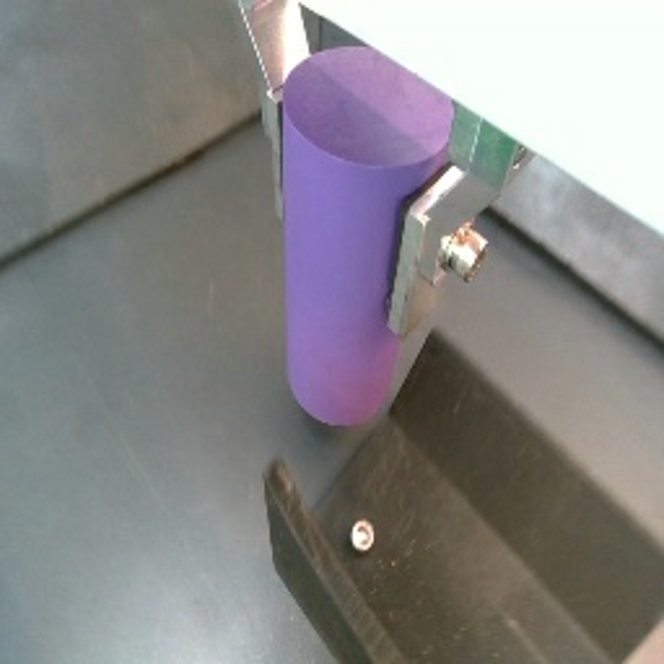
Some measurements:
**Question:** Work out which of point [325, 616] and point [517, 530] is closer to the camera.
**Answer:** Looks like point [325, 616].

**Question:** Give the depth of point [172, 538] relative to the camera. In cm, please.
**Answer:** It's about 17.9 centimeters away.

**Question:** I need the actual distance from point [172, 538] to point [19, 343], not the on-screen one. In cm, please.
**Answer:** They're about 12.6 centimeters apart.

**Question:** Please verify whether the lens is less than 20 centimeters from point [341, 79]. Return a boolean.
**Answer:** True

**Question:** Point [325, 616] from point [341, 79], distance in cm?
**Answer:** 13.4 centimeters

